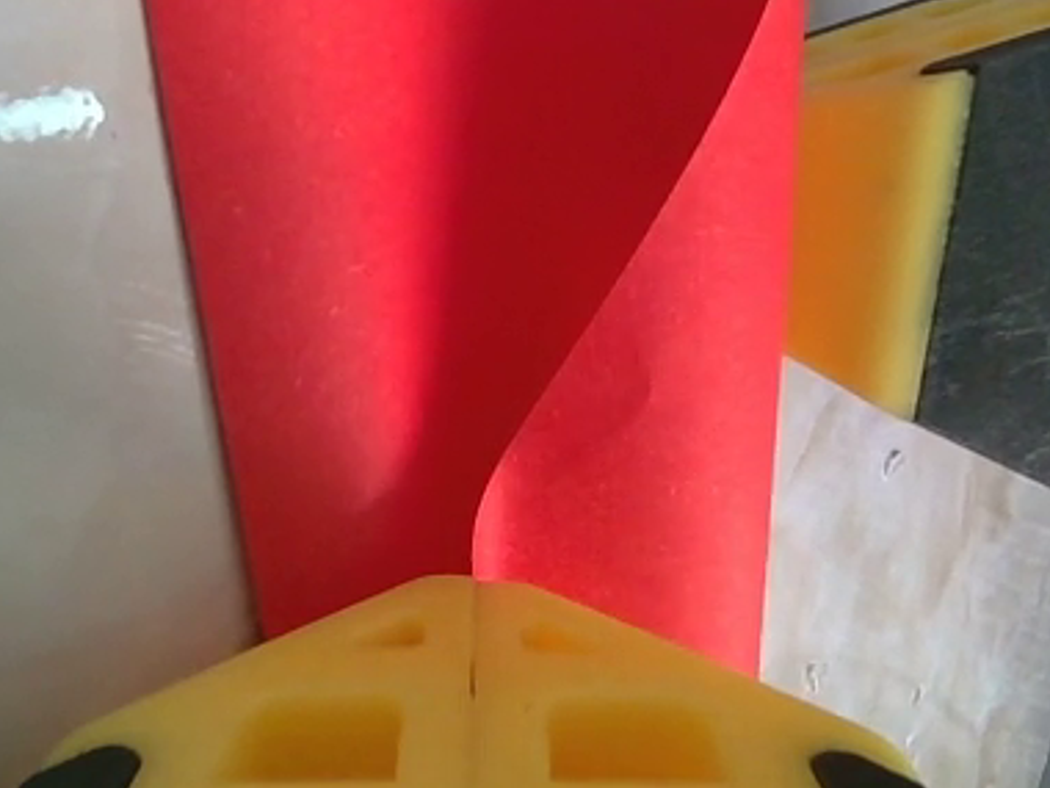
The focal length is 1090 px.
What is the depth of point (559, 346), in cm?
9.2
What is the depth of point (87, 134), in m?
0.08
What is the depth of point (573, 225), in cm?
9.3
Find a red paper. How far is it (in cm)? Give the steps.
Location: (479, 147)
Endpoints: (176, 172), (788, 214)
Apparent span = √((788 − 176)² + (214 − 172)²) = 613 px
Physical span ≈ 5.0 cm
Distance from the camera = focal length × physical span ÷ apparent span = 1090 × 5.0 ÷ 613 = 8.9 cm
